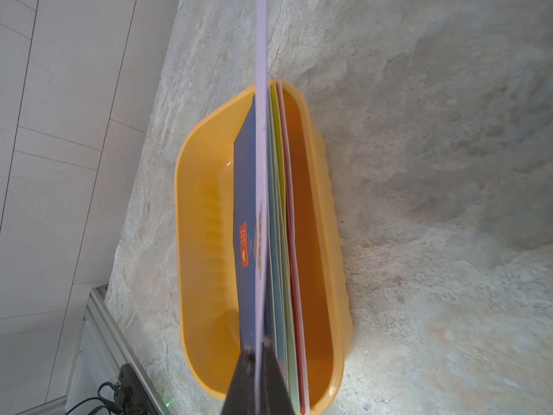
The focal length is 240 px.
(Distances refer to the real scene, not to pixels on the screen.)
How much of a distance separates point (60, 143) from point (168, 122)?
0.210 metres

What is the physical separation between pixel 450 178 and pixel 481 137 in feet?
0.100

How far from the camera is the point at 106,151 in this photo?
483 mm

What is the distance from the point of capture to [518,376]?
0.161 metres

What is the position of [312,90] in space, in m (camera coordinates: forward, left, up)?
(0.268, -0.036, 0.114)

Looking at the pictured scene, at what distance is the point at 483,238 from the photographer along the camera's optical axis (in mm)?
179

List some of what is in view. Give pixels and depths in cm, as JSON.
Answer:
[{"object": "yellow storage box", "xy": [204, 221], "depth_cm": 29.9}]

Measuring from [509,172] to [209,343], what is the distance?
288 millimetres

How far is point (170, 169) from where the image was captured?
15.92 inches

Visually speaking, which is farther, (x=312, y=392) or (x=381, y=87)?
(x=381, y=87)

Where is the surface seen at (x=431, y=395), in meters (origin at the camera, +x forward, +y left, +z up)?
(0.182, -0.111, -0.127)

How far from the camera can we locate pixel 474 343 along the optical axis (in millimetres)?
174

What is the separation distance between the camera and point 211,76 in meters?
0.370

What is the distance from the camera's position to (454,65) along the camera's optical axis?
0.663 ft

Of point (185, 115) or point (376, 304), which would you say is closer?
point (376, 304)

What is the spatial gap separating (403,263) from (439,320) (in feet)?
0.138

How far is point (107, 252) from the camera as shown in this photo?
53.9cm

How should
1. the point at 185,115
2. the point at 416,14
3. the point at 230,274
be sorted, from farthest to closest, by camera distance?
1. the point at 185,115
2. the point at 230,274
3. the point at 416,14
